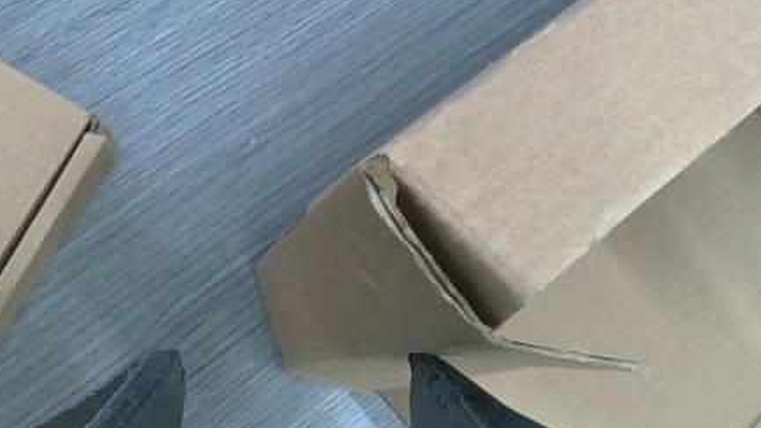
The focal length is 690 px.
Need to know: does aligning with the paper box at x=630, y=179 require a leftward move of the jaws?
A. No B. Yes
A
